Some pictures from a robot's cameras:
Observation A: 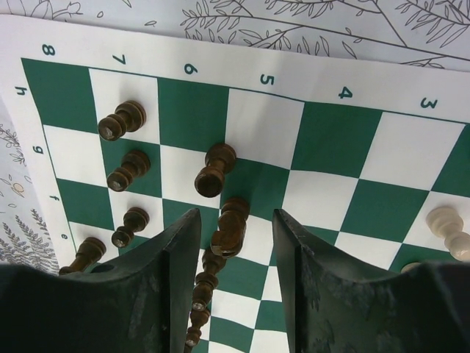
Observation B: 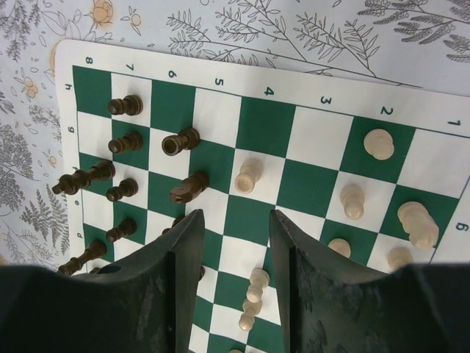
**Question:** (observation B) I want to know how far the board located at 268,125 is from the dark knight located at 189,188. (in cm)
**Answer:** about 7.0 cm

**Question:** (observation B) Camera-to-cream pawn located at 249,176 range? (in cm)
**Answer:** about 18.6 cm

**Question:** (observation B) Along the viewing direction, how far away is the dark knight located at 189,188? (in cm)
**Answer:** about 20.4 cm

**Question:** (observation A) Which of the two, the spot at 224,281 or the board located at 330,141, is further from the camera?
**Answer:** the spot at 224,281

